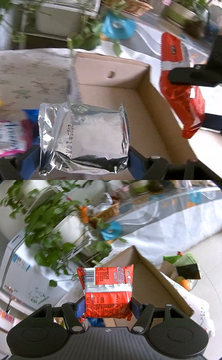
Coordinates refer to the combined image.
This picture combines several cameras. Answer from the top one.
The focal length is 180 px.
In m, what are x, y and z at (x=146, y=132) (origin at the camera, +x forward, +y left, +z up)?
(0.357, -0.076, -0.087)

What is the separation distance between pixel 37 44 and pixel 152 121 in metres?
0.59

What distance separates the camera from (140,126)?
36.3cm

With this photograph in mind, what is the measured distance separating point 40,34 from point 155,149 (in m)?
0.61

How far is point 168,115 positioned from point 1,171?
0.33 m

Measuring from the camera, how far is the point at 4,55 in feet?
1.36

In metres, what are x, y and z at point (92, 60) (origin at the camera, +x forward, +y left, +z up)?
(0.355, 0.036, 0.060)

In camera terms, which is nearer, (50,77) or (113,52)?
(50,77)

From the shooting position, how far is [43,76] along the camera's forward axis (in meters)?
0.40

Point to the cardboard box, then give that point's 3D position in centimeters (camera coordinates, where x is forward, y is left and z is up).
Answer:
(156,118), at (38.4, -10.3, -6.2)

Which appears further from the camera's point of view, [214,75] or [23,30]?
[23,30]

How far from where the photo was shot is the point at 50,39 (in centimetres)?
67.0

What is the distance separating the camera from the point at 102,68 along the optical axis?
37.5 centimetres

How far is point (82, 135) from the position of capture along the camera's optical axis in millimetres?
121

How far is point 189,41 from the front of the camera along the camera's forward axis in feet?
2.06

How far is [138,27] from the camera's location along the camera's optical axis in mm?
536

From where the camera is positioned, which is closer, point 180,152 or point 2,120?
point 2,120

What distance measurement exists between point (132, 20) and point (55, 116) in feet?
1.59

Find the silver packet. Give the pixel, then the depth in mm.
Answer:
[84,135], 121 mm
